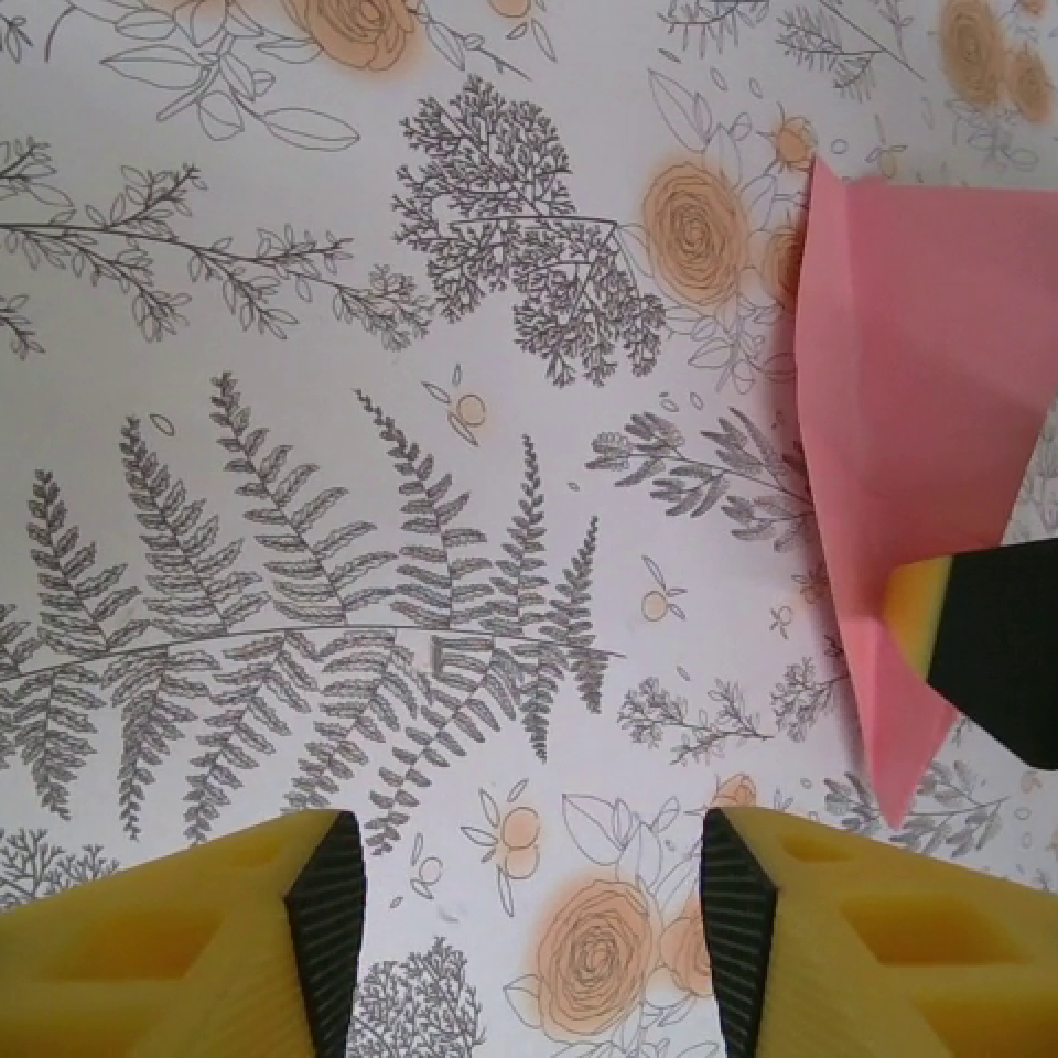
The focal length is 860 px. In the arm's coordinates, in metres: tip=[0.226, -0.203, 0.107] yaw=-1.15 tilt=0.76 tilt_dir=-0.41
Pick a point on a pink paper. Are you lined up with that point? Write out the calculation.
Pink paper: at (942, 296)
Spot straight below the gripper: (261, 718)
Gap right in the image ≈ 0.197 m
Gap up in the image ≈ 0.108 m
Image right, in the arm's axes = (cos(yaw), sin(yaw)) = (cos(-1.15), sin(-1.15)) = (0.408, -0.913)
Image up, in the arm's axes = (-sin(yaw), cos(yaw)) = (0.913, 0.408)
Move = gap right × image right + gap up × image up = 0.197 × (0.408, -0.913) + 0.108 × (0.913, 0.408) = (0.179, -0.136) m
New position = tip + move = (0.226, -0.203) + (0.179, -0.136) = (0.405, -0.339) m
Distance to move = √(0.179² + (-0.136)²) = 0.225 m
Lined up (within 0.02 m)? 0.225 ≥ 0.02, so no
